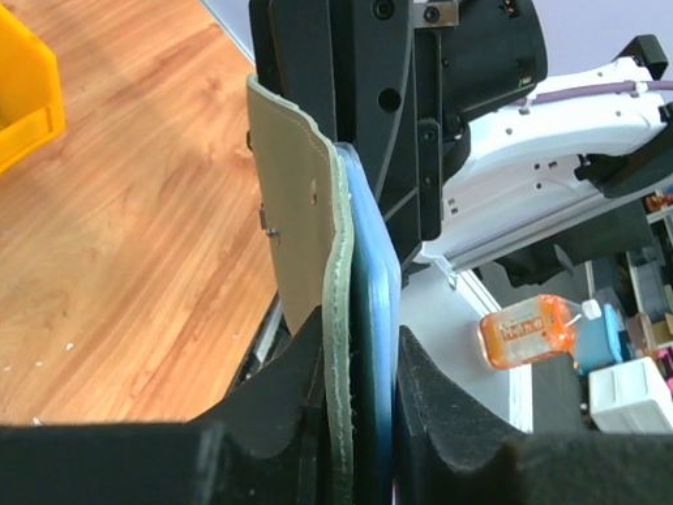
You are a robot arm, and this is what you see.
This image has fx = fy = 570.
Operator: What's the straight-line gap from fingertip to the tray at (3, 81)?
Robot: Around 427 mm
